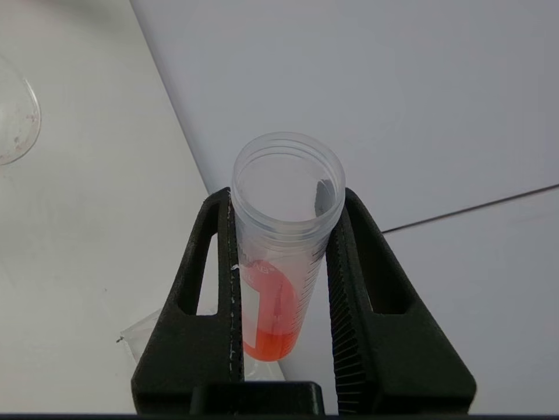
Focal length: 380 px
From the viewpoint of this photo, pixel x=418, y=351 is 3.0 inches away.
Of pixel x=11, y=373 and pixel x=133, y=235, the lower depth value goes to pixel x=11, y=373.
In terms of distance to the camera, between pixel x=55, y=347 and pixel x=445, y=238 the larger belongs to pixel x=445, y=238.
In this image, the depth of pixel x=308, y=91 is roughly 14.9 inches.
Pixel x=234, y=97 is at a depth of 16.5 inches.
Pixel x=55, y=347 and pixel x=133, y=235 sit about 4.6 inches from each other.
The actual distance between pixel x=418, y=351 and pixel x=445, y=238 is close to 12.0 inches.
